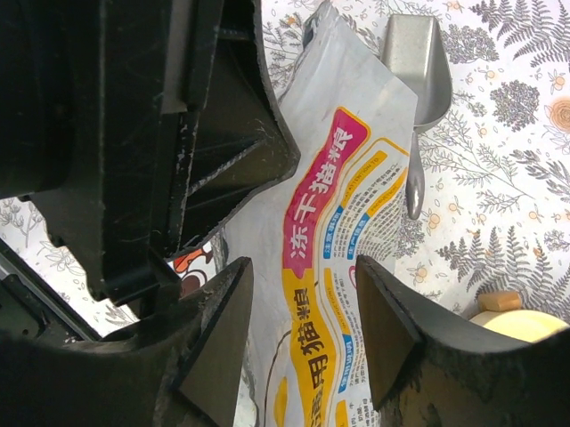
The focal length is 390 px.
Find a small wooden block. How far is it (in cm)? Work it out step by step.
Position in the image: (497, 302)
Opposite edges: (478, 304), (520, 299)
Size in the image = sqrt((520 - 478)^2 + (304 - 299)^2) = 42 px
Physical size: about 4.2 cm
Depth = focal length * physical size / size in the image = 390 * 4.2 / 42 = 39.0 cm
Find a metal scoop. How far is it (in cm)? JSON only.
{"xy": [413, 57], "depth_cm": 44.8}
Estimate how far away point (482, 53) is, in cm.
45.3
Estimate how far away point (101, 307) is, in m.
0.403
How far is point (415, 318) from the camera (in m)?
0.085
